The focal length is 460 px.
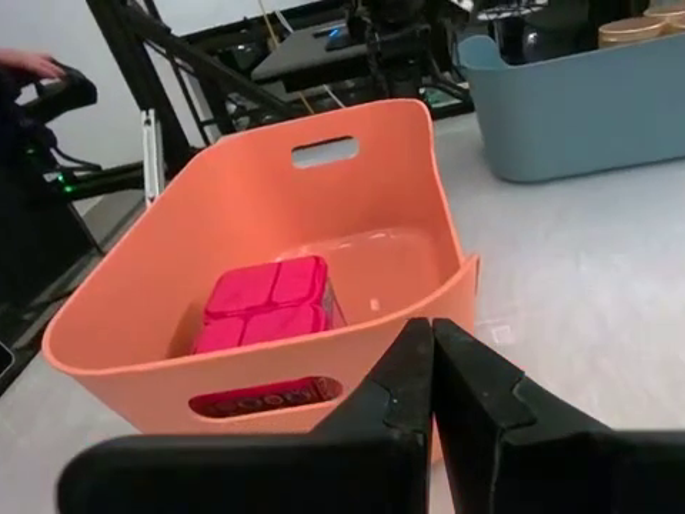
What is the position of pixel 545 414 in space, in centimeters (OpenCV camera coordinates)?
(2.7, 2.1, 5.9)

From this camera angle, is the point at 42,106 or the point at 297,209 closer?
the point at 297,209

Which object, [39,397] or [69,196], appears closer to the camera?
[39,397]

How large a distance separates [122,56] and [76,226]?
2140 millimetres

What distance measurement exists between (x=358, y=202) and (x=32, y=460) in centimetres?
30.1

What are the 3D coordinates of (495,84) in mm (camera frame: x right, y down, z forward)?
(130, -146, 379)

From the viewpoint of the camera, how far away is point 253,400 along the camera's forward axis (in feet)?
0.633

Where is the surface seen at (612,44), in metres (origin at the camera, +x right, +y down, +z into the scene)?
(0.261, -0.205, 0.418)

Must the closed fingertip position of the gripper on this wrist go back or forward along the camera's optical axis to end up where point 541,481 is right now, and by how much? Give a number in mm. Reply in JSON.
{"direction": "back", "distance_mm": 63}

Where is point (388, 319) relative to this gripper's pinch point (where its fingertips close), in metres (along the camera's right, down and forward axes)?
(-0.007, 0.002, 0.046)

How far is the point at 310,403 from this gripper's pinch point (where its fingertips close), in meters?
0.097

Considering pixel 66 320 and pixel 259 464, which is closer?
pixel 259 464

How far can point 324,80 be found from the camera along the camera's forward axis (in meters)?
1.049

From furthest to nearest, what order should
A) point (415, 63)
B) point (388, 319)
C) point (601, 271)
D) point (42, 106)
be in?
point (42, 106)
point (415, 63)
point (601, 271)
point (388, 319)

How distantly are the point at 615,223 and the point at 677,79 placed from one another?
0.129 meters

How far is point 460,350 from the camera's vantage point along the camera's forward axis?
0.274ft

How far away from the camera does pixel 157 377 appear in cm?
17.5

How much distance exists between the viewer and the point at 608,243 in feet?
1.117

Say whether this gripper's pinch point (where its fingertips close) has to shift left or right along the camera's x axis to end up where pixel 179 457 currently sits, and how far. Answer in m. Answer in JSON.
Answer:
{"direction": "left", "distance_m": 0.035}

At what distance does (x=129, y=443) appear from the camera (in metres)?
0.037

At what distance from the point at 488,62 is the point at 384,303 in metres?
0.328

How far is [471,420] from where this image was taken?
0.068m

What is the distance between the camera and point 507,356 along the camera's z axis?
0.281m

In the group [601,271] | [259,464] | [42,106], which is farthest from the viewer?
[42,106]

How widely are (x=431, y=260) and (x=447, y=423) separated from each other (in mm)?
303

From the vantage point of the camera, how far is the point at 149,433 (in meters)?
0.203

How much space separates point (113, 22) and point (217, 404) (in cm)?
63.9
